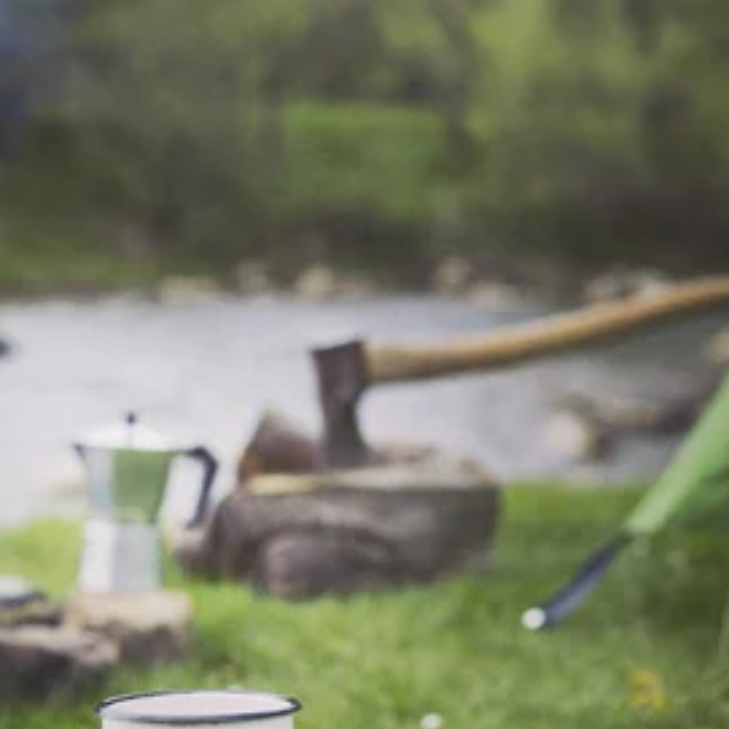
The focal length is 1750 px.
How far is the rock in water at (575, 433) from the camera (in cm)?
532.0
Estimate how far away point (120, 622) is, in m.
3.26
